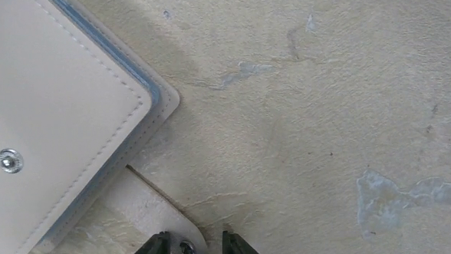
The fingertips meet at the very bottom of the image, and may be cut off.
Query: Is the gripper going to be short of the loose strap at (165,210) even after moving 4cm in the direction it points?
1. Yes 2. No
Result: 2
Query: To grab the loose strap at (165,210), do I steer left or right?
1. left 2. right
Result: 1
